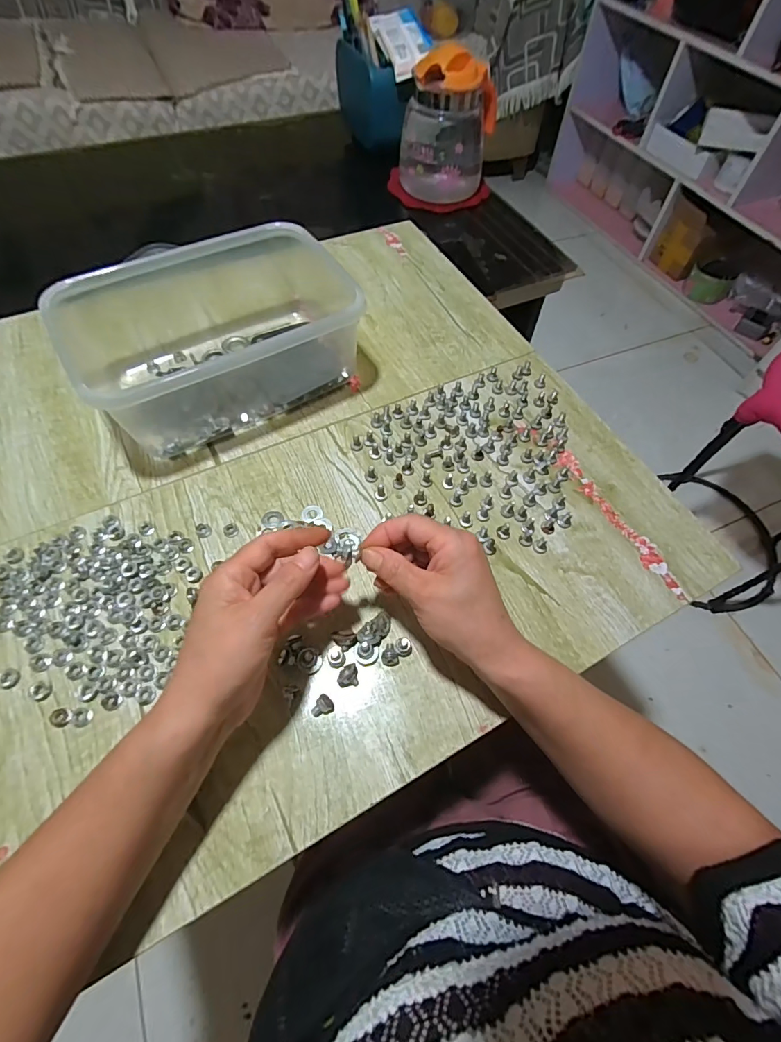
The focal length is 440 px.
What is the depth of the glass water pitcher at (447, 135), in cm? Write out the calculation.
Endpoints: (463, 45), (432, 207)
Physical size ≈ 29.7 cm
Size in pixels = √((463 - 432)² + (207 - 45)²) = 165 px
Depth = focal length × physical size / size in pixels = 440 × 29.7 / 165 = 79.2 cm
